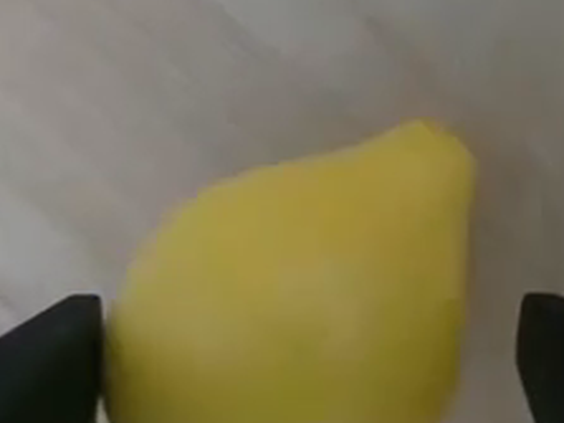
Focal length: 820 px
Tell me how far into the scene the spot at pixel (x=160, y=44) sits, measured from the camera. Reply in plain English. Approximately 12.2 cm.
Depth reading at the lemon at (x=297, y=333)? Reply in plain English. Maybe 9.4 cm.
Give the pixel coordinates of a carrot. I can't find the carrot in this picture.
